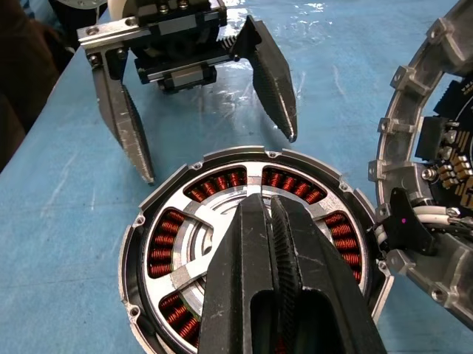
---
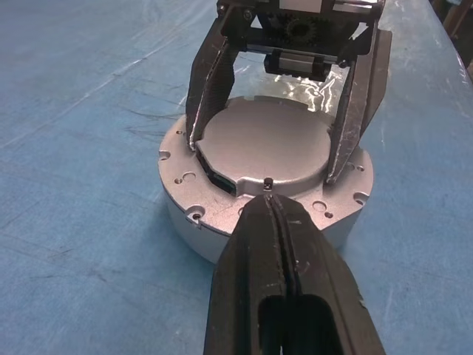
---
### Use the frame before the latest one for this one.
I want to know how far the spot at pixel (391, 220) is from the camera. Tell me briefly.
Estimated at 9.7 cm.

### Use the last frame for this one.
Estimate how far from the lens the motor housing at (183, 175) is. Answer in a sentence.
The motor housing at (183, 175) sits about 12.0 cm away.

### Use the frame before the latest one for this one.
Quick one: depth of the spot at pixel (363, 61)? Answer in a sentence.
Its depth is about 24.5 cm.

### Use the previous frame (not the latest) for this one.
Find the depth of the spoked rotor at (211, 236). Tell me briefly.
11.8 cm.

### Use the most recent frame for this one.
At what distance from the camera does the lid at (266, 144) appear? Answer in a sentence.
It's roughly 12.2 cm from the lens.

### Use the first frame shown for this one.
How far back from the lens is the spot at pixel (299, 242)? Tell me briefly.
Roughly 6.9 cm.

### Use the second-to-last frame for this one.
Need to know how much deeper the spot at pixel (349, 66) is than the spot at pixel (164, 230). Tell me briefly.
Roughly 12.5 cm farther from the camera.

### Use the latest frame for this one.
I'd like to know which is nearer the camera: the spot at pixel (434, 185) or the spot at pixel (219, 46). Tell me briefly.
The spot at pixel (219, 46), I think.

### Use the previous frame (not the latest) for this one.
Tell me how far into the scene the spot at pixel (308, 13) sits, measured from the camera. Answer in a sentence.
It's 32.3 cm away.

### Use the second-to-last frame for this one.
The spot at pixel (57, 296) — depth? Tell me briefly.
Roughly 13.2 cm from the viewpoint.

